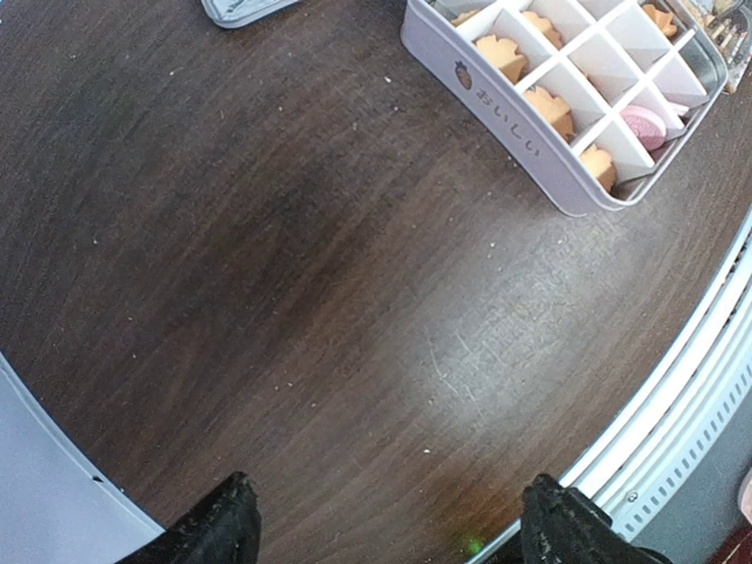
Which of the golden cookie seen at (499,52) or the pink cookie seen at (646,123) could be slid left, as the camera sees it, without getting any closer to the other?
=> The golden cookie.
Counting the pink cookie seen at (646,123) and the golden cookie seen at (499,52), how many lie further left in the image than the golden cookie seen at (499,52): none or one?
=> None.
